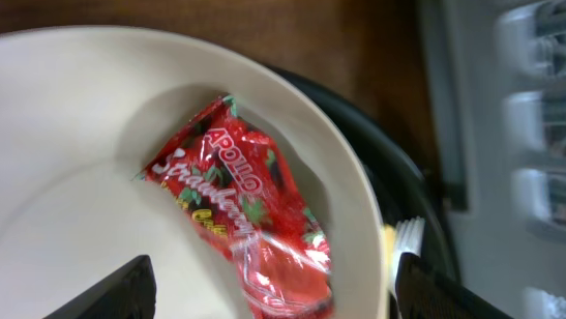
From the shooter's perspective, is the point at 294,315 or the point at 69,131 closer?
the point at 69,131

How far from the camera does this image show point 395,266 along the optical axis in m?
0.21

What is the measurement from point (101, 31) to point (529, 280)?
240mm

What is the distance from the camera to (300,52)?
18.6 centimetres

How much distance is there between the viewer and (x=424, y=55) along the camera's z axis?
8.69 inches

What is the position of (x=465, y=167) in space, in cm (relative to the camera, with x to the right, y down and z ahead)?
(11.1, 0.5, 20.6)

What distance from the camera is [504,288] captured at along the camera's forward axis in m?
0.21

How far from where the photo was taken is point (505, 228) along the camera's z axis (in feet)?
0.64

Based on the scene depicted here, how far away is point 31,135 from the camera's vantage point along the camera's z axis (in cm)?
12.4

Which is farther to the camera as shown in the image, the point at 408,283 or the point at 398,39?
the point at 398,39

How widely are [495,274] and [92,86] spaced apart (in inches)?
9.41

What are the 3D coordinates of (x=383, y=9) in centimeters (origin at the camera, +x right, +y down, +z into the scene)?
(6.2, -9.3, 20.8)

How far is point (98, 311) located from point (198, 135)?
0.271 ft

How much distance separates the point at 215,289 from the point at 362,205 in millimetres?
85

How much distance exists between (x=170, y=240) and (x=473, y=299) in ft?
0.43

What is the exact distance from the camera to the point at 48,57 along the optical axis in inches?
3.79

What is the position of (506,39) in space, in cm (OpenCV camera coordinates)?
(11.1, -6.0, 16.6)

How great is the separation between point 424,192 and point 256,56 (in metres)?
0.13

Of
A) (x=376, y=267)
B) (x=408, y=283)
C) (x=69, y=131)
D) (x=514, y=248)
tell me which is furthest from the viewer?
(x=514, y=248)

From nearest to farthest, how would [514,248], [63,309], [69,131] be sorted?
1. [63,309]
2. [69,131]
3. [514,248]

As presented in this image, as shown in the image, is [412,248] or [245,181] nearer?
[245,181]

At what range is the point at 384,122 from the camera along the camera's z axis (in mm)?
215

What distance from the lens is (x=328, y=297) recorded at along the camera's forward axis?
0.17 metres
